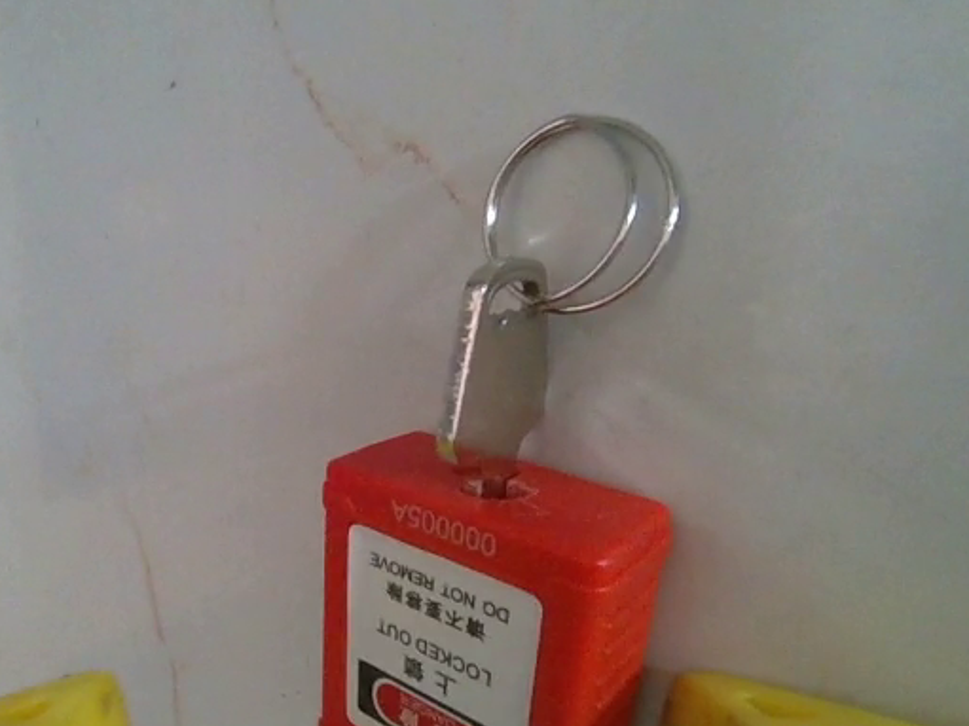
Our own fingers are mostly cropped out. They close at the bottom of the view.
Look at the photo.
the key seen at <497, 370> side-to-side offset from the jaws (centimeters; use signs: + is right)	1.1
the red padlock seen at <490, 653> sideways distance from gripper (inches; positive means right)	0.4
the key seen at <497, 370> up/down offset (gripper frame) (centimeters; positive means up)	4.1
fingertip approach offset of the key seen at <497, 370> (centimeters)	1.1
